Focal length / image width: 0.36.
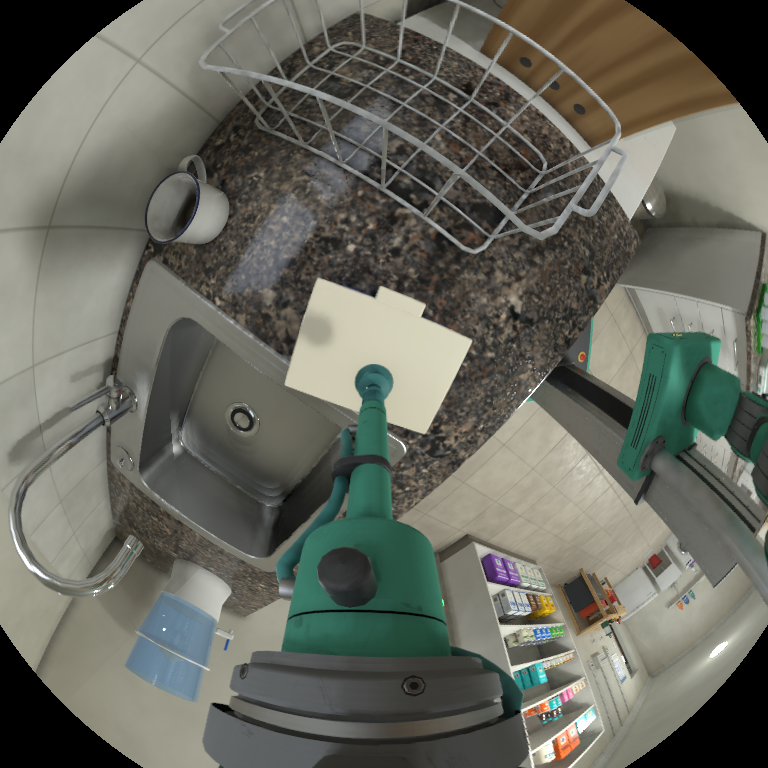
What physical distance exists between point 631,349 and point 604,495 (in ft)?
4.559

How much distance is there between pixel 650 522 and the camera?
7.148 feet

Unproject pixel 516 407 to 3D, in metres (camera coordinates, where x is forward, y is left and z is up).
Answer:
(0.377, -0.199, -0.035)

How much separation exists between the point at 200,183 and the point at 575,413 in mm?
1033

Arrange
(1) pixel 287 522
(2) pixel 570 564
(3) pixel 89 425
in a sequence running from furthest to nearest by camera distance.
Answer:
(2) pixel 570 564 > (1) pixel 287 522 > (3) pixel 89 425

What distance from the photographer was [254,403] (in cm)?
55.3

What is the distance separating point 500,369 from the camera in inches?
13.95

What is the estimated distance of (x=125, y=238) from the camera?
0.713 feet

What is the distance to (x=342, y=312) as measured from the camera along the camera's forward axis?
0.265 m

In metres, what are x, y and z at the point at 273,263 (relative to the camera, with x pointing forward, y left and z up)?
(0.298, 0.137, 0.150)

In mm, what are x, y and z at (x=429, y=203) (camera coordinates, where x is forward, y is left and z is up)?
(275, -55, 217)

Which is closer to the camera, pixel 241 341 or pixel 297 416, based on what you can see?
pixel 241 341

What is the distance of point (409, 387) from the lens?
0.296 m

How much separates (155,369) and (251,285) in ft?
0.774

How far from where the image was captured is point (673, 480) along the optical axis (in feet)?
0.930

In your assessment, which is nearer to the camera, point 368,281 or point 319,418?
point 368,281

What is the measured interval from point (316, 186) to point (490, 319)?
277mm

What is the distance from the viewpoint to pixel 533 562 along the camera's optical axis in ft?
6.605

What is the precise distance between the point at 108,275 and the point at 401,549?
476mm

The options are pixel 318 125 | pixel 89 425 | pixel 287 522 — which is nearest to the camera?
pixel 318 125

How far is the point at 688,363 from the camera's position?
0.296 meters

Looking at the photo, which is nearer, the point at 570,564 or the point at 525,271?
the point at 525,271

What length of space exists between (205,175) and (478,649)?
7.002ft
